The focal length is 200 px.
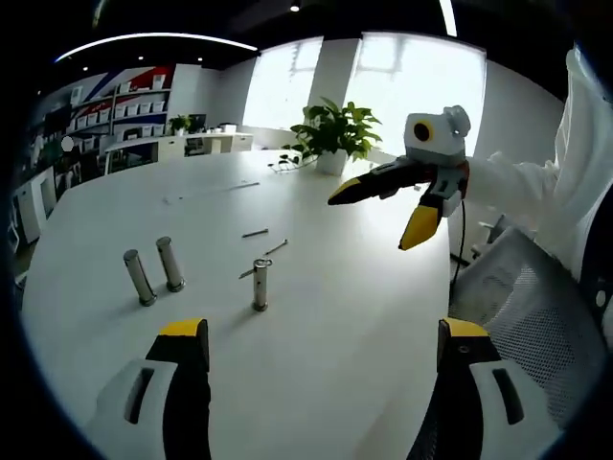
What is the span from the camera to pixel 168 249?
17.3 cm

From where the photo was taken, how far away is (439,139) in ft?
0.593

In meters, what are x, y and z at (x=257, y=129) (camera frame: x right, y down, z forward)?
(-1.193, -1.995, 3.388)

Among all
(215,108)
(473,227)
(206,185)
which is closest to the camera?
(206,185)

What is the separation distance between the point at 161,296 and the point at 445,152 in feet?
1.208

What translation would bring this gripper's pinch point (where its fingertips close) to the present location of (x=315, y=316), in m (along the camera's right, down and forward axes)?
(-0.008, 0.036, 0.104)

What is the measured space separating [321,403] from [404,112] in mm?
2702

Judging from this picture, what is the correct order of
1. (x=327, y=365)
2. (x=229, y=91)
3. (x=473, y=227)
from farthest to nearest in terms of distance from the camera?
(x=229, y=91) > (x=473, y=227) > (x=327, y=365)

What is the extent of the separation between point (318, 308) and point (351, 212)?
34.1 cm

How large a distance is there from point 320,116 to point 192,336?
0.938m

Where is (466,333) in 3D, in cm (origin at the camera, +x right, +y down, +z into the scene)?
(7.5, 5.0, 7.5)

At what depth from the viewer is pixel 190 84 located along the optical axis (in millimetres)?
3200

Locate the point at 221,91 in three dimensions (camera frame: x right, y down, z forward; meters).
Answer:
(-2.431, -3.545, 3.686)

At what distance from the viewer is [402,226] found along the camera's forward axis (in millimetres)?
518

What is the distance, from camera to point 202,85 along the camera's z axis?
3470 mm

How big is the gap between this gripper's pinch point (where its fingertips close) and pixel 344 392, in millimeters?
91

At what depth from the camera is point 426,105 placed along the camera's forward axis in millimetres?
1825

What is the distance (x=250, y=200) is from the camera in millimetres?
468

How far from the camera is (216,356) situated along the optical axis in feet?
0.480

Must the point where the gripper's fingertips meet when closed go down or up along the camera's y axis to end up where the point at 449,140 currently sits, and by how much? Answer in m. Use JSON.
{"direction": "up", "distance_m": 0.162}

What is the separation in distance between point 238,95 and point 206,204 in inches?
178.19

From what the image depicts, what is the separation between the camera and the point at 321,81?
7.814 feet

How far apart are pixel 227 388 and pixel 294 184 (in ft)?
2.006

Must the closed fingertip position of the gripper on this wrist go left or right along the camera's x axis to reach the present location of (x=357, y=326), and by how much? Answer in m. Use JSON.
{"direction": "right", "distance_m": 0.041}

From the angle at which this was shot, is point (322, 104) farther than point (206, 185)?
Yes

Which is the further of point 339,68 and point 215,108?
point 215,108

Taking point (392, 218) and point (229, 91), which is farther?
point (229, 91)
